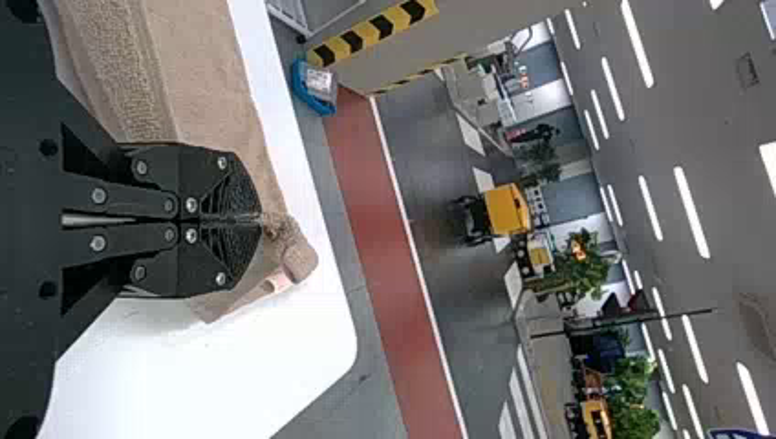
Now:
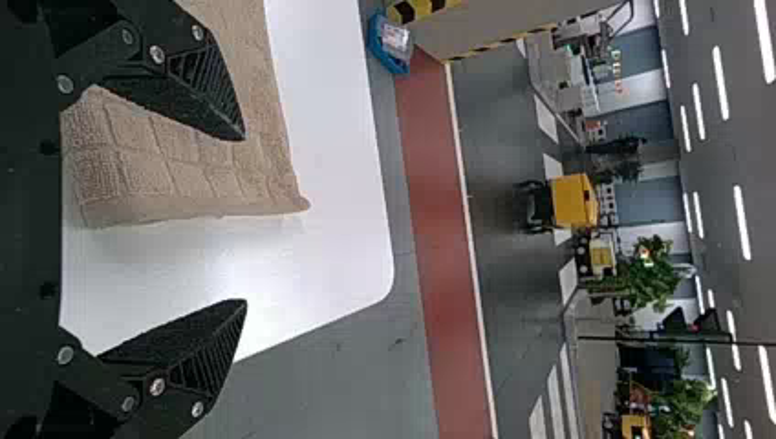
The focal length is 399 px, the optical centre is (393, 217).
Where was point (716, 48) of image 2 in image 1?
[604, 58]
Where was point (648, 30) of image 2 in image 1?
[547, 45]
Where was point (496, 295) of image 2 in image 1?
[450, 312]
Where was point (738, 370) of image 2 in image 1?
[670, 340]
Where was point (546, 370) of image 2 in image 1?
[506, 374]
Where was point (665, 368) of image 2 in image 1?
[611, 350]
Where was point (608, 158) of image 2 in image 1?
[531, 162]
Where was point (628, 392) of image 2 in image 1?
[583, 379]
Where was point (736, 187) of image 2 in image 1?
[641, 177]
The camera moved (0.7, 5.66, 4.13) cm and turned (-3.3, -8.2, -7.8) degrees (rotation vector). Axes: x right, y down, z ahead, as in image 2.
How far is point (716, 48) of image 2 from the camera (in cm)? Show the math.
Same point in image 1: (604, 58)
Lens distortion: small
With the camera's turn undone = (604, 58) rotated by (3.3, 8.2, 7.8) degrees = (715, 52)
Disparity in y = 52 − 48 = 4 px, too small to triangulate
Depth by eye ≈ 667.9 cm
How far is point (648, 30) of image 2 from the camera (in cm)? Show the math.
Same point in image 1: (547, 45)
Lens distortion: small
With the camera's turn undone = (547, 45) rotated by (3.3, 8.2, 7.8) degrees = (649, 32)
Disparity in y = 32 − 30 = 2 px, too small to triangulate
Depth by eye ≈ 1212.7 cm
